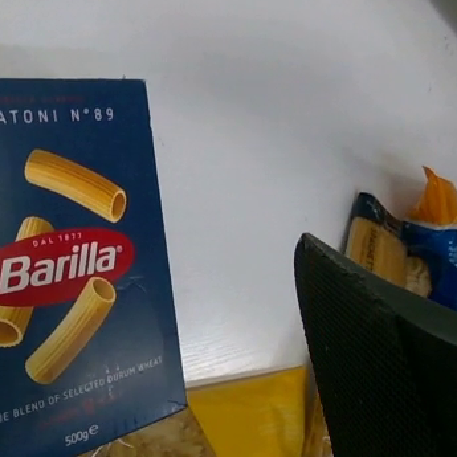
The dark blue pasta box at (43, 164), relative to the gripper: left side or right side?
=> left
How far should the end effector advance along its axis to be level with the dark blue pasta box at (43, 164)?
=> 89 millimeters
